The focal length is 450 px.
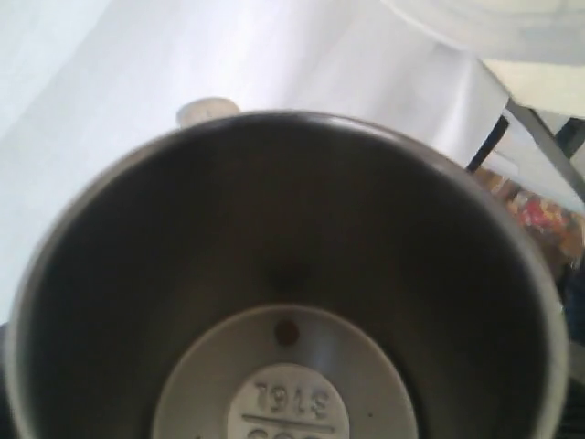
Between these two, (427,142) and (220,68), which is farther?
(427,142)

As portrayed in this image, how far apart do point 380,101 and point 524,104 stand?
20.9cm

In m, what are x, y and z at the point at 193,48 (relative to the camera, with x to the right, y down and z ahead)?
(-0.092, -0.143, 0.430)

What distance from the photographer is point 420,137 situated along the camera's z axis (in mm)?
548

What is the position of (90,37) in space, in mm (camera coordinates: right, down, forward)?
(-176, -142, 400)

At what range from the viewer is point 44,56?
1.291 ft

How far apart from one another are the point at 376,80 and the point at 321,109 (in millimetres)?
73

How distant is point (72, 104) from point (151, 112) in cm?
6.8

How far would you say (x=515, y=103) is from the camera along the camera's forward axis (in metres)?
0.618

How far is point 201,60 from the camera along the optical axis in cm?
43.5

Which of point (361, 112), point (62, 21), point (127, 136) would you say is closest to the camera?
point (62, 21)

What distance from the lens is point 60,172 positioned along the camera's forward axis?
16.74 inches

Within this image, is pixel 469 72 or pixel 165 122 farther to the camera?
pixel 469 72

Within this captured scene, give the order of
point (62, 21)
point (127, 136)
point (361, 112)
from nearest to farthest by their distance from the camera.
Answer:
point (62, 21)
point (127, 136)
point (361, 112)

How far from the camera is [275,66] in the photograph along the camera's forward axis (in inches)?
18.05

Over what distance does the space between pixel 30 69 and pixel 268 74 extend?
0.698 ft

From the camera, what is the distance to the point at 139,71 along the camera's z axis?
1.381 feet

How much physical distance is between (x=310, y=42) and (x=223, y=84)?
0.330 feet

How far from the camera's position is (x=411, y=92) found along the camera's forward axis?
1.728ft

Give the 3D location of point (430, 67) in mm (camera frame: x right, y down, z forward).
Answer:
(164, -153, 527)

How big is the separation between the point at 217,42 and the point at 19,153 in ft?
0.677

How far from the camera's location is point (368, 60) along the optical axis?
49.4 cm
